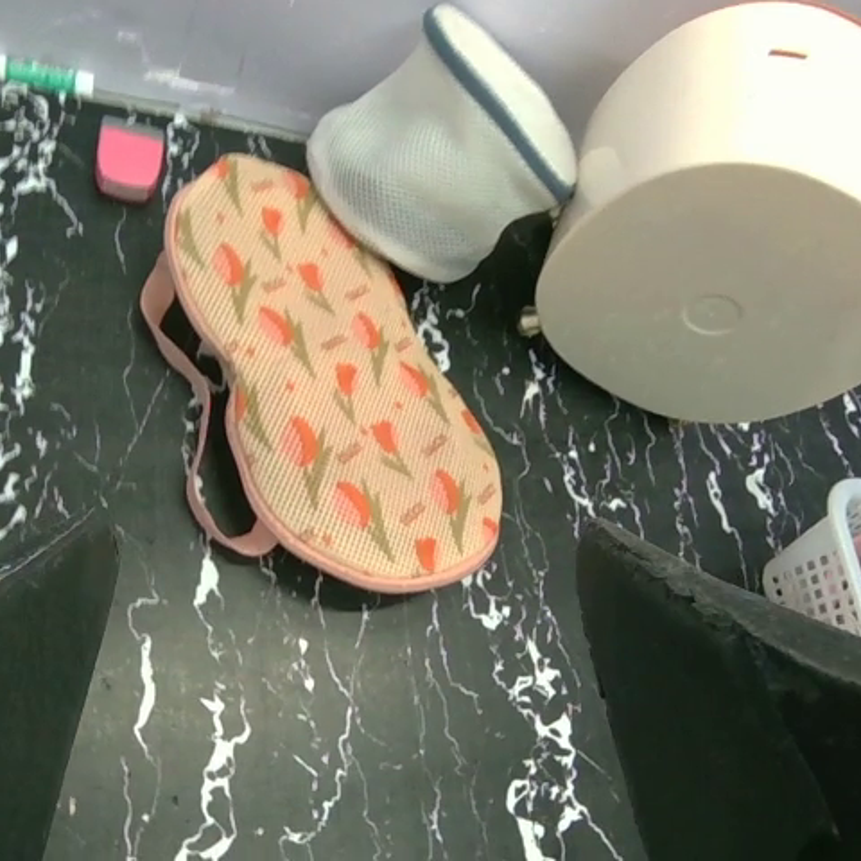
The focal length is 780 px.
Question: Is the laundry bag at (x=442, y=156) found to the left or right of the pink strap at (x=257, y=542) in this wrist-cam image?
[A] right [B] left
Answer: [A]

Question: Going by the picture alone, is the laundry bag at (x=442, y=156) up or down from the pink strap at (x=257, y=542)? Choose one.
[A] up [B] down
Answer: [A]

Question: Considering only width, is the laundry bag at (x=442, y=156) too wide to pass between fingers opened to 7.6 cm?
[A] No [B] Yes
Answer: [B]

